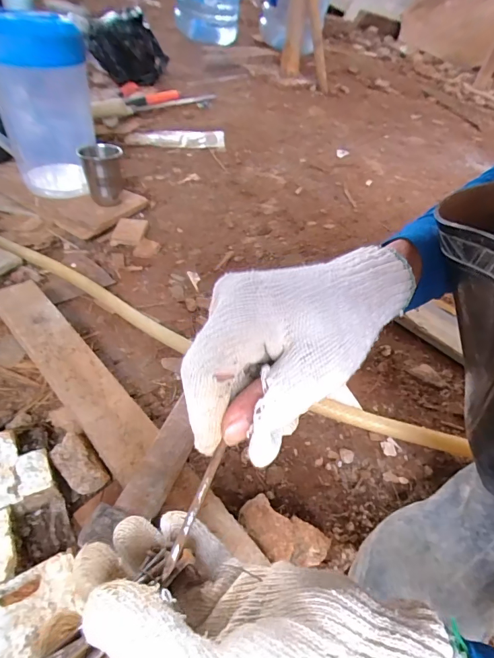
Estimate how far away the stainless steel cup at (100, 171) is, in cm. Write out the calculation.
Edges: (101, 143), (101, 206)
Physical size ≈ 12.0 cm
Size in the image = 206 − 143 = 63 px
Focal length ≈ 380 px
Distance = focal length × physical size / size in the image = 380 × 12.0 / 63 = 72.4 cm
